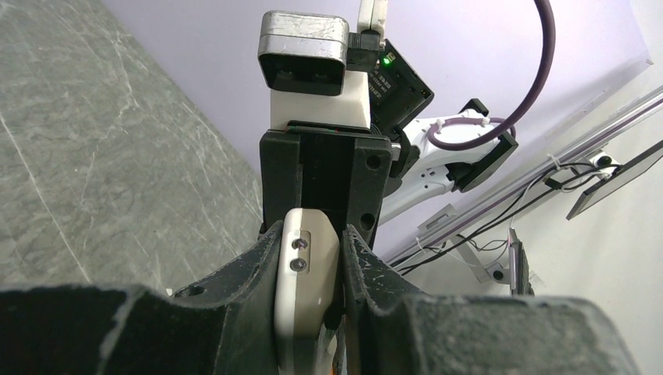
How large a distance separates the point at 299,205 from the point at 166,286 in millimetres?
295

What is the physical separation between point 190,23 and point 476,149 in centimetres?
64.8

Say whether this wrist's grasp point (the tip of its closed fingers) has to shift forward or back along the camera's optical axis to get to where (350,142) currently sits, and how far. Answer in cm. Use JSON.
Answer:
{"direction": "forward", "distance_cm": 4.0}

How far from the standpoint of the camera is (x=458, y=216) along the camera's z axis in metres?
0.818

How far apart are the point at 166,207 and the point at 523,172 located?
2.495 ft

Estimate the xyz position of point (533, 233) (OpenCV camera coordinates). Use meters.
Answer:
(0.576, 0.123, 0.950)

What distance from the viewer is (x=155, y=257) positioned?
41.3cm

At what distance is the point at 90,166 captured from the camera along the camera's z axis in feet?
1.368

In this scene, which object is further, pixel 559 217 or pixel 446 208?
pixel 559 217

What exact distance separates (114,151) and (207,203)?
0.158 meters

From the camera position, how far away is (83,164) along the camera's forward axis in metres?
0.411

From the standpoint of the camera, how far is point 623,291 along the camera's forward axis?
1.011 meters

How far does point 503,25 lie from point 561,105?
0.250 m

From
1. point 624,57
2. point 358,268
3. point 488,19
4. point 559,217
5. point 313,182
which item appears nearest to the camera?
point 358,268

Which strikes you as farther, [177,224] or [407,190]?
[407,190]

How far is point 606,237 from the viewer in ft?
3.162

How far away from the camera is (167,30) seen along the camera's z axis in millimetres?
734

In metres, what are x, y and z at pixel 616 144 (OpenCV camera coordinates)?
(0.675, -0.106, 0.788)

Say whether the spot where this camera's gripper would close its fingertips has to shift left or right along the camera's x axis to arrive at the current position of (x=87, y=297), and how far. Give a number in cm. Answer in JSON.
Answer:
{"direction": "left", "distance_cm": 1.9}

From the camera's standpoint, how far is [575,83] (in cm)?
77.5

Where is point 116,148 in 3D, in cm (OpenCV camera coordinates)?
(-30.3, -5.9, 47.3)

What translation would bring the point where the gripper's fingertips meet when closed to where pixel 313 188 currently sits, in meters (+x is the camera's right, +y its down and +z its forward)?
(-0.005, -0.018, 0.056)

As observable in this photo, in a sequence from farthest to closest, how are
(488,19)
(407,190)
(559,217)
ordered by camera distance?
(559,217) → (488,19) → (407,190)

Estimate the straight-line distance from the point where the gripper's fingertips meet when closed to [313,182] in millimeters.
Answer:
58

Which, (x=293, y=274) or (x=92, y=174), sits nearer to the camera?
(x=293, y=274)

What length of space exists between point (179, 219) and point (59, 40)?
340mm

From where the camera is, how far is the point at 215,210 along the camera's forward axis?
572 mm
